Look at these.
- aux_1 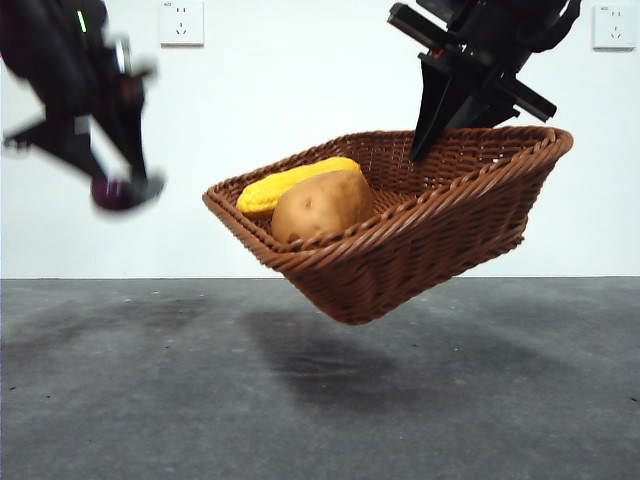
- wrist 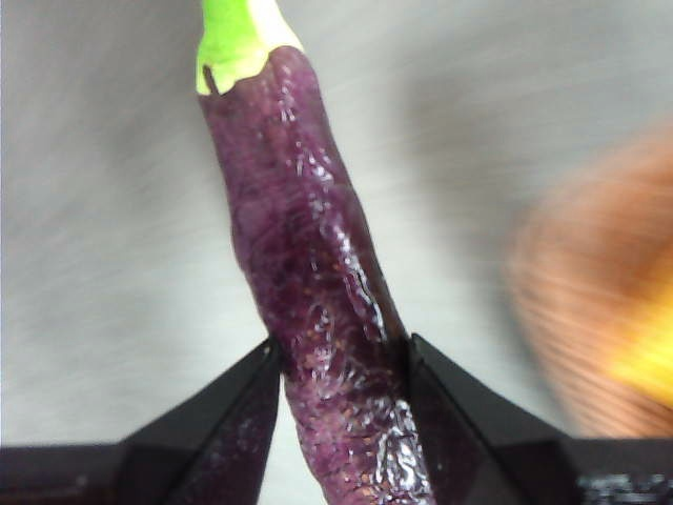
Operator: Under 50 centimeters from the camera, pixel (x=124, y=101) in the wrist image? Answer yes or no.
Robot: Yes
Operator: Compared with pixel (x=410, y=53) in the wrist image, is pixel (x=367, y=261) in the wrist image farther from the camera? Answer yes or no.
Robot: No
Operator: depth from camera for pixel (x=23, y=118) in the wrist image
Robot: 22.3 centimeters
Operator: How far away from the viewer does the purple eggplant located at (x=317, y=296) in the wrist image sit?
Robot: 11.7 centimeters
